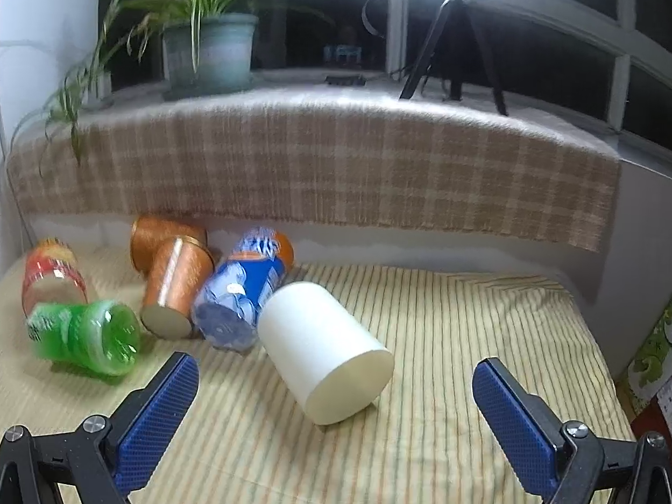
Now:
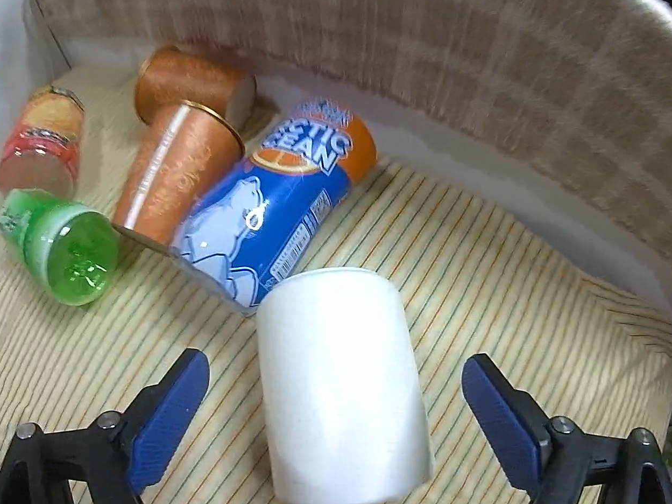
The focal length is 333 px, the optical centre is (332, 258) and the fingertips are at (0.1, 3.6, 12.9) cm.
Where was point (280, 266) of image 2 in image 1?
[262, 301]
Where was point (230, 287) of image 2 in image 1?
[239, 312]
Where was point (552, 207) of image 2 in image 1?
[403, 246]
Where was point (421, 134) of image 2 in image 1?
[313, 238]
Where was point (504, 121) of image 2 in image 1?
[355, 207]
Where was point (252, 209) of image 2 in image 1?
[240, 274]
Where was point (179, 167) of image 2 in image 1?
[185, 271]
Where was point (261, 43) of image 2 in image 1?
[210, 206]
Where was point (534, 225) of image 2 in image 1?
[400, 264]
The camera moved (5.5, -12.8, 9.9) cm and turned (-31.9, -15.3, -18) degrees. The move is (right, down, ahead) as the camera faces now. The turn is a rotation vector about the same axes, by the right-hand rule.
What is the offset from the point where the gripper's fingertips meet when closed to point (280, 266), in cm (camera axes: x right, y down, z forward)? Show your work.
In image 1: (262, 301)
Lens distortion: small
Corrected for the turn = (262, 301) rotated by (31.9, 15.3, 18) degrees = (371, 97)
Disparity in y = 97 − 266 = -169 px
Pixels from centre = 97 − 258 = -161 px
Depth = (focal length × move down − pixels from centre × move ahead) / disparity = (333 × (-12.8) − (-161) × 9.9) / (-169) = (-4262.4 − (-1593.9)) / (-169) = -2668.5 / (-169) = 15.8 cm
Right of the camera = (x − centre x) × depth / focal length = (280 − 332) × 15.8 / 333 = -2.5 cm
Down from the camera = (y − centre y) × depth / focal length = (266 − 258) × 15.8 / 333 = 0.4 cm
Offset = (right, down, depth) − fingertips = (-2.5, 0.4, 15.8) − (0.1, 3.6, 12.9) = (-2.6, -3.2, 2.9) cm
Between the fingers? no
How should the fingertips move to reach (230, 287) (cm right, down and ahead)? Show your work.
In image 1: (239, 312)
Lens distortion: small
Corrected for the turn = (239, 312) rotated by (31.9, 15.3, 18) degrees = (345, 103)
Disparity in y = 103 − 287 = -184 px
Pixels from centre = 103 − 258 = -155 px
Depth = (focal length × move down − pixels from centre × move ahead) / disparity = (333 × (-12.8) − (-155) × 9.9) / (-184) = (-4262.4 − (-1534.5)) / (-184) = -2727.9 / (-184) = 14.8 cm
Right of the camera ≈ -4.7 cm
Down from the camera ≈ 1.3 cm
Offset = (right, down, depth) − fingertips = (-4.7, 1.3, 14.8) − (0.1, 3.6, 12.9) = (-4.8, -2.3, 1.9) cm
Between the fingers? no
